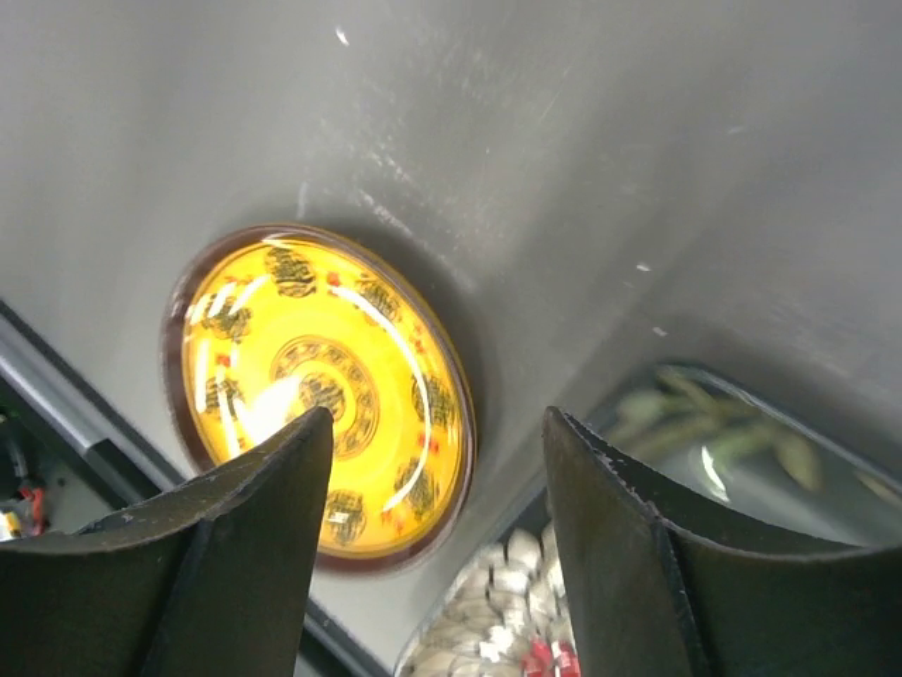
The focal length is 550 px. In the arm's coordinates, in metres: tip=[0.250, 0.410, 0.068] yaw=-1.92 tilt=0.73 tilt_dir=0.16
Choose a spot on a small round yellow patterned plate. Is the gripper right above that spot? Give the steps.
Small round yellow patterned plate: at (289, 320)
Spot straight below the gripper: (501, 363)
Offset right in the image ~ -0.091 m
Offset up in the image ~ 0.008 m
Image right, in the arm's axes = (cos(yaw), sin(yaw)) = (cos(-1.92), sin(-1.92)) = (-0.342, -0.940)
Image up, in the arm's axes = (-sin(yaw), cos(yaw)) = (0.940, -0.342)
Move = offset right * image right + offset up * image up = -0.091 * (-0.342, -0.940) + 0.008 * (0.940, -0.342) = (0.039, 0.083) m
Target = tip + move = (0.250, 0.410) + (0.039, 0.083) = (0.289, 0.493) m
Length of the move = sqrt(0.039**2 + 0.083**2) = 0.092 m
Lined up (within 0.02 m)? 0.092 >= 0.02, so no
